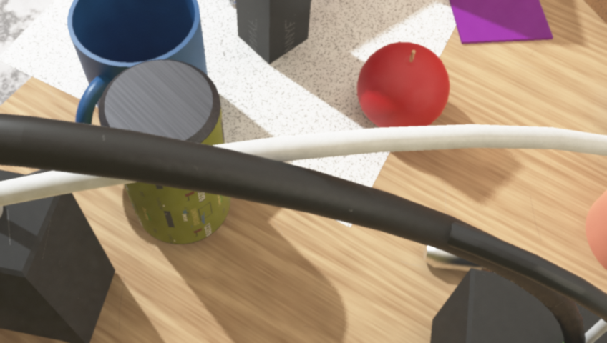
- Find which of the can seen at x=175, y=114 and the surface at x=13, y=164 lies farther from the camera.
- The can seen at x=175, y=114
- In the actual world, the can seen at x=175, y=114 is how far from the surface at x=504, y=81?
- 29.5 cm
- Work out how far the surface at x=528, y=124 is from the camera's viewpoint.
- 50.7 cm
